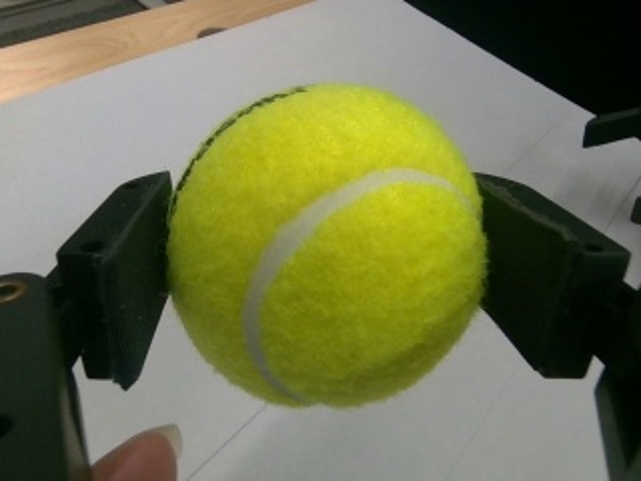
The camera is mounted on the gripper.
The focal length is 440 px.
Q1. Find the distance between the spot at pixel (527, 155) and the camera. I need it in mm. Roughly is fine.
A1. 431mm.

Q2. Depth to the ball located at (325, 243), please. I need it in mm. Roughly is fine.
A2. 74mm.

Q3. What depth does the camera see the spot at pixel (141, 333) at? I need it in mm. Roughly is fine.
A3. 84mm.

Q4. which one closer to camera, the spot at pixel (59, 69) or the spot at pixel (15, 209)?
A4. The spot at pixel (15, 209).

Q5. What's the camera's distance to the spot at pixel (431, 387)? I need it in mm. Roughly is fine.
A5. 262mm.

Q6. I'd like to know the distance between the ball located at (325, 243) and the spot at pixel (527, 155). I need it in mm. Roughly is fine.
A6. 417mm.

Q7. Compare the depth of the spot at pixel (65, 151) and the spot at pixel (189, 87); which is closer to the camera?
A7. The spot at pixel (65, 151).

